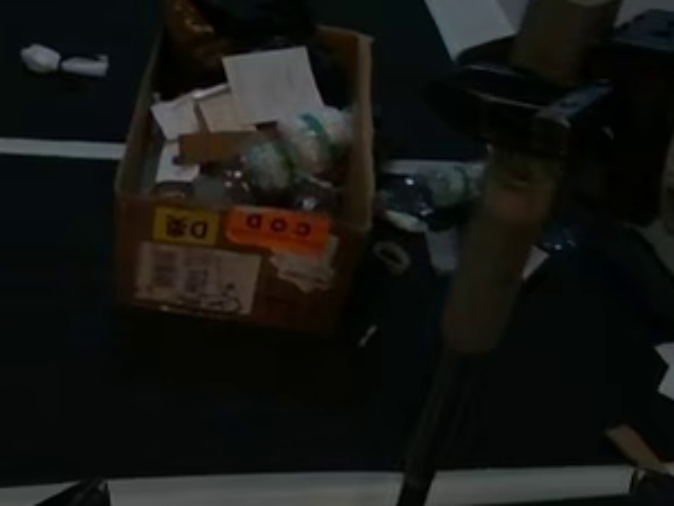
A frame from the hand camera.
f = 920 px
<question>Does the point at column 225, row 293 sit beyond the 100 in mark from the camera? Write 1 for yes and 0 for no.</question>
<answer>0</answer>
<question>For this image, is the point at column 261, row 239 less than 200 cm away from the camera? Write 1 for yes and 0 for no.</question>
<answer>1</answer>
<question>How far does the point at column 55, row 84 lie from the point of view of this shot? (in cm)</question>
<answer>Approximately 146.5 cm.</answer>
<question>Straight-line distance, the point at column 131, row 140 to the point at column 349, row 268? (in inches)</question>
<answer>My estimate is 12.2 in.</answer>
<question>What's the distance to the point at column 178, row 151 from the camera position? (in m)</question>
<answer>1.205 m from the camera.</answer>
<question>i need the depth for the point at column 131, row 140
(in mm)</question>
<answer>About 1125 mm.</answer>
